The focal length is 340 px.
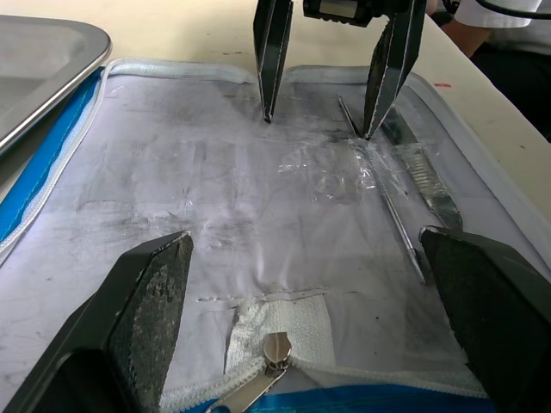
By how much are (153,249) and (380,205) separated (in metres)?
0.08

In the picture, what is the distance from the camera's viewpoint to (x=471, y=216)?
0.385 ft

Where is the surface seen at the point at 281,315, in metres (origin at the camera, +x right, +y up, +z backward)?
(0.002, -0.030, -0.093)

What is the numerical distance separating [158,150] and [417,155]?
0.11 m

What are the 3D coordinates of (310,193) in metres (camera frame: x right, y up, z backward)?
(0.012, 0.005, -0.124)

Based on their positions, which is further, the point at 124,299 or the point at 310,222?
the point at 310,222

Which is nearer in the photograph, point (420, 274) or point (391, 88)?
point (420, 274)

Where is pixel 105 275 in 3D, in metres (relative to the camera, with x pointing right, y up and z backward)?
(-0.049, -0.020, -0.097)

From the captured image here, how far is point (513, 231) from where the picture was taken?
0.368ft

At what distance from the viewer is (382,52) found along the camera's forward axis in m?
0.14

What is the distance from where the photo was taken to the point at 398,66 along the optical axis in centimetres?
13.6

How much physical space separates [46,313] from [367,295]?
8.8cm

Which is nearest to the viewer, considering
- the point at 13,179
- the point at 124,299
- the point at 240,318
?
the point at 124,299

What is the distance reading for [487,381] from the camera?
2.70 inches

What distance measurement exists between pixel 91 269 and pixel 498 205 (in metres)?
0.14

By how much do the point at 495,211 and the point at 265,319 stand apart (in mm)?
90

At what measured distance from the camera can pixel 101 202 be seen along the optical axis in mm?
113

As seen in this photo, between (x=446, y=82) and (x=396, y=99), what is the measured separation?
0.04m

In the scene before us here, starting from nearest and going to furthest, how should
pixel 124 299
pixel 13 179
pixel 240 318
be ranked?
pixel 124 299, pixel 240 318, pixel 13 179

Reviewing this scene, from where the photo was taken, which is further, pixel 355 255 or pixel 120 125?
pixel 120 125

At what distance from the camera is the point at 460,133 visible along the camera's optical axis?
0.493 feet

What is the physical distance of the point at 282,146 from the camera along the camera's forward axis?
0.14m

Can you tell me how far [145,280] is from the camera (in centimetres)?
6.7
